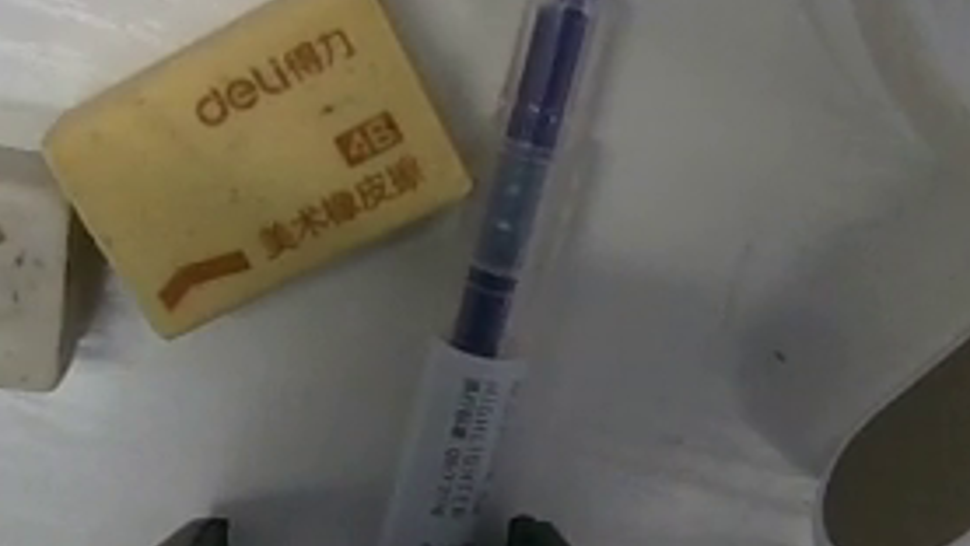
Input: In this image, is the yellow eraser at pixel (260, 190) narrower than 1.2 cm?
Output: no
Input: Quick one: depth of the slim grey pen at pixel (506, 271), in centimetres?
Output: Looks like 13.4 cm.
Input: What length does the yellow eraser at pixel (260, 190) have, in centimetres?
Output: Roughly 3.2 cm.
